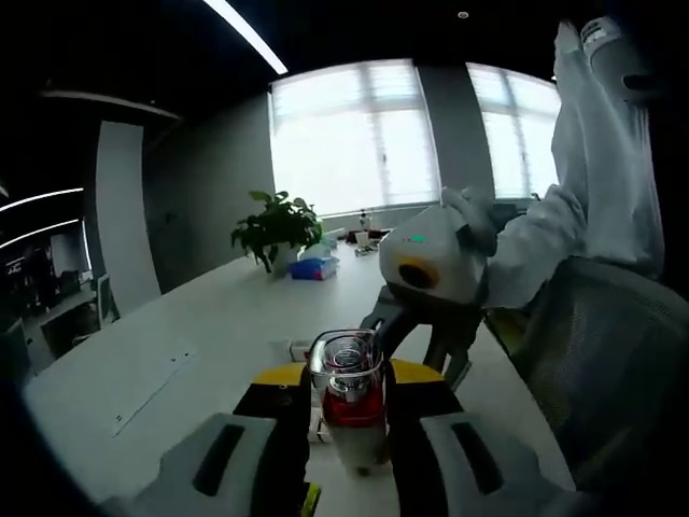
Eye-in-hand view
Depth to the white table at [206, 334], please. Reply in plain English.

From the viewpoint of this photo, the white table at [206, 334] is 45.1 cm away.

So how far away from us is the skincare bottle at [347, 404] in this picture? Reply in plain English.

From where the picture was taken, the skincare bottle at [347, 404] is about 9.3 cm away.

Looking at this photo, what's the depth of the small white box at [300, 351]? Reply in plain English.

The depth of the small white box at [300, 351] is 34.5 cm.

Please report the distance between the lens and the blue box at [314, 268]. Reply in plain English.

The scene depth at the blue box at [314, 268] is 77.7 cm.

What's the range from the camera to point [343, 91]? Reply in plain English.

Point [343, 91] lies at roughly 210.7 cm from the camera.

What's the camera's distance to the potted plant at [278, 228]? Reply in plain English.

The distance between the camera and the potted plant at [278, 228] comes out to 87.3 cm.

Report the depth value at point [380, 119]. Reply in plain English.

The scene depth at point [380, 119] is 215.4 cm.

